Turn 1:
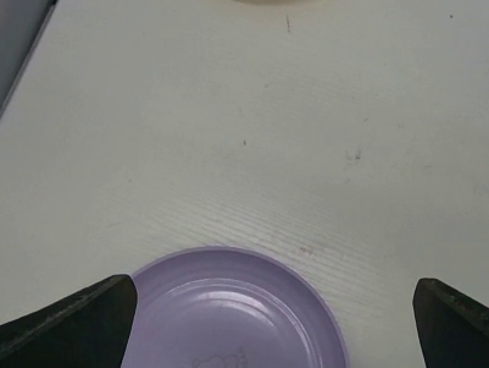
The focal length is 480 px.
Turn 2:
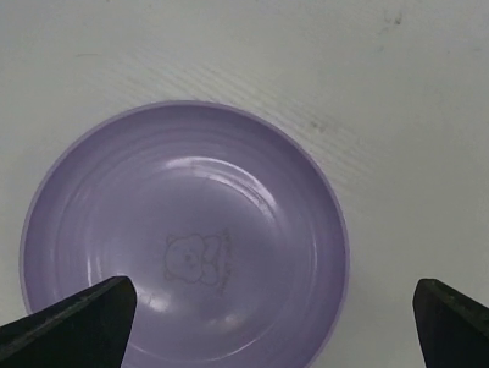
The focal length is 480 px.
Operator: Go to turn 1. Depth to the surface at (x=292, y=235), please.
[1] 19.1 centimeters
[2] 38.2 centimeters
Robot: 2
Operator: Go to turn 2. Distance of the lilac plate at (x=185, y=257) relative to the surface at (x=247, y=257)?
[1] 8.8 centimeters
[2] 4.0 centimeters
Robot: 2
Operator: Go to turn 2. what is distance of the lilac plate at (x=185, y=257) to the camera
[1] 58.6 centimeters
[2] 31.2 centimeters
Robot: 2
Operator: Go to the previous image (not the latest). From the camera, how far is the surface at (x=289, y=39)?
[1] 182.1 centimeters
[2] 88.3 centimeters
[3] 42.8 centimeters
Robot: 3
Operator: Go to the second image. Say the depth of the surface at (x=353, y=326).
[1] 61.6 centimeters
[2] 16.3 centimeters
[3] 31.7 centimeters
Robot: 3
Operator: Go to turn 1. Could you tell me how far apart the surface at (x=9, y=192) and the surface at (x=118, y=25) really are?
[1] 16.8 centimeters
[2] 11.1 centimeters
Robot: 1
